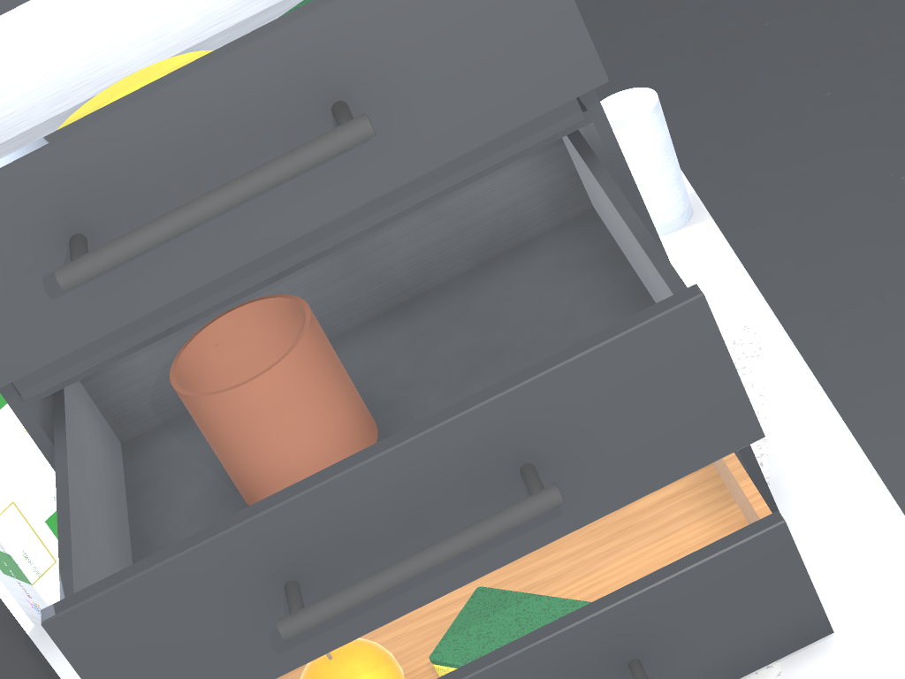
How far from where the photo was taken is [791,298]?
9.095ft

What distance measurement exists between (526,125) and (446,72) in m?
0.236

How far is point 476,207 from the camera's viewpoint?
47.62 inches

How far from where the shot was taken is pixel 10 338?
2.861 feet

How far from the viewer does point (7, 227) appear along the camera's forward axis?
847 mm

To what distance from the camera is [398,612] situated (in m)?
0.976

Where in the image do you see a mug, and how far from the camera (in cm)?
[276,404], 105.6 cm

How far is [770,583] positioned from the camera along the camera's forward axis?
1117 mm

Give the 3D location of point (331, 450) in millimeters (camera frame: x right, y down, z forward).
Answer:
(-69, 63, 1082)

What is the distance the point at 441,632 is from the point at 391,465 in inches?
15.31

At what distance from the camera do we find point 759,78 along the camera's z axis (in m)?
3.337

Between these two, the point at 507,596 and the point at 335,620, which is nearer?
the point at 335,620

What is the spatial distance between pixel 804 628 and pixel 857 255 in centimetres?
171.8

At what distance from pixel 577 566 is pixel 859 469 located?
0.655 ft

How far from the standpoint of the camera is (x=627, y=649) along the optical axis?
44.05 inches

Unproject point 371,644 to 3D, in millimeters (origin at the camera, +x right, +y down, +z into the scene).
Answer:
(-52, 197, 1228)

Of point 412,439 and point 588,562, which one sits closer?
point 412,439
